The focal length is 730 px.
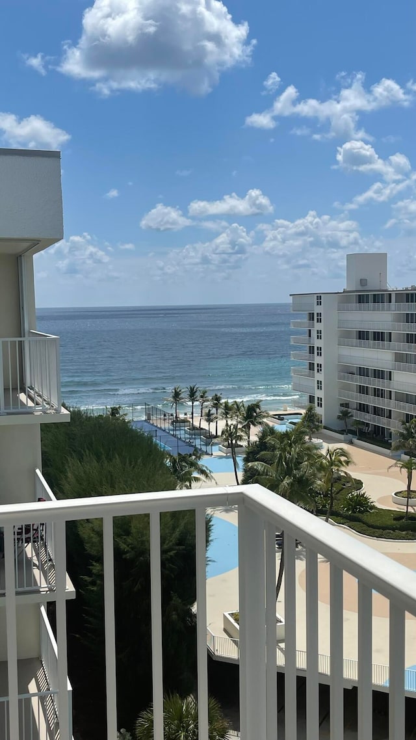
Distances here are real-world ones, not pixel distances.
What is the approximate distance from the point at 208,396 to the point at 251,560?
69.0m

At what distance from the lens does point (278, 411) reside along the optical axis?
6288 centimetres

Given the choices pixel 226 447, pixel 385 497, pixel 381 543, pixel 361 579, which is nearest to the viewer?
pixel 361 579

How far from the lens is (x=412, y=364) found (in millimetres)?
45312

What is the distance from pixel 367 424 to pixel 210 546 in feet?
93.4

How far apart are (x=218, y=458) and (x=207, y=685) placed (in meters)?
39.0

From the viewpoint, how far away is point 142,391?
233 ft

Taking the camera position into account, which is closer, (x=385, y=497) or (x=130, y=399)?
(x=385, y=497)

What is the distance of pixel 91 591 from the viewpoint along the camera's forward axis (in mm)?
17078

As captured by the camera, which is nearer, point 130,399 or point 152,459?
point 152,459

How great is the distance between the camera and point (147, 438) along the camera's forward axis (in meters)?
23.2

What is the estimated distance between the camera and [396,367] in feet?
153

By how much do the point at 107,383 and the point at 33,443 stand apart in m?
64.8

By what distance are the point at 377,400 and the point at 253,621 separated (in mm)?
48042

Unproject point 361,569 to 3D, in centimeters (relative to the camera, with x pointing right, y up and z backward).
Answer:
(26, -33, -123)

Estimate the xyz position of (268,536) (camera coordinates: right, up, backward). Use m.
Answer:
(0.14, -0.39, -1.70)

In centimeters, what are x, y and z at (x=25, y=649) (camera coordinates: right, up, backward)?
(-224, -343, -898)

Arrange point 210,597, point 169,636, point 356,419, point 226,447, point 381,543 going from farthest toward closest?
point 356,419 → point 226,447 → point 381,543 → point 210,597 → point 169,636

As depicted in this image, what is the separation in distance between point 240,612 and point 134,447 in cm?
2030

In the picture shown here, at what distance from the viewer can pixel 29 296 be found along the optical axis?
970cm

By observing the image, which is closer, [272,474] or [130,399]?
[272,474]

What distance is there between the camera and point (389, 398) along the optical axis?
4747cm

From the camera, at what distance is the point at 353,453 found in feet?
149
